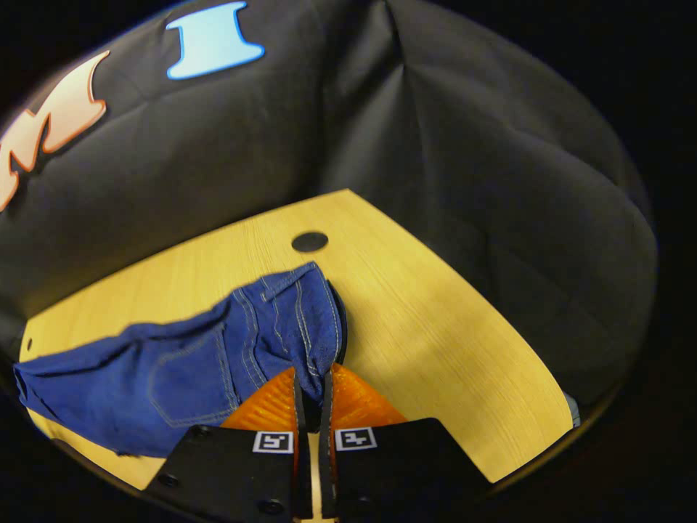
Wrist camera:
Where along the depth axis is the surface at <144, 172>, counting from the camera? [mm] 250 mm
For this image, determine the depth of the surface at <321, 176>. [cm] 46.8 cm
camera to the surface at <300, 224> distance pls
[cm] 37.4 cm
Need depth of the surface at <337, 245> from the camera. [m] 0.324 m
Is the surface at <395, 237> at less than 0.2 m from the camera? no
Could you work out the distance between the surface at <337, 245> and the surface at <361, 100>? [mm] 387 mm
